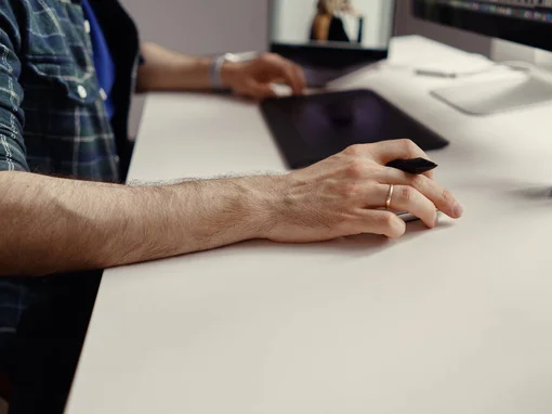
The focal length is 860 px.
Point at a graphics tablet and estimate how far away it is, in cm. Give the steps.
Pixel: (339, 125)
Edges: (267, 123), (447, 142)
Size in the image = √((447 - 267)² + (142 - 123)²) = 181 px
Physical size ≈ 25.1 cm
Distance = focal length × physical size / size in the image = 860 × 25.1 / 181 = 119.3 cm
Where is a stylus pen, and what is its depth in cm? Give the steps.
Pixel: (414, 165)
Edges: (386, 165), (436, 166)
Size in the image = √((436 - 386)² + (166 - 165)²) = 50 px
Physical size ≈ 5.5 cm
Distance = focal length × physical size / size in the image = 860 × 5.5 / 50 = 94.6 cm
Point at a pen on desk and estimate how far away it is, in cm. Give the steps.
Pixel: (435, 74)
Edges: (415, 72), (457, 75)
Size in the image = √((457 - 415)² + (75 - 72)²) = 42 px
Physical size ≈ 7.2 cm
Distance = focal length × physical size / size in the image = 860 × 7.2 / 42 = 147.4 cm
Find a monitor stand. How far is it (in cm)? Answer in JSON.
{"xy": [522, 86], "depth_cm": 131.3}
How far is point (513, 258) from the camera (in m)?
0.891
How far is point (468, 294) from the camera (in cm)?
84.8
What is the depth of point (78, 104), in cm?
113.4
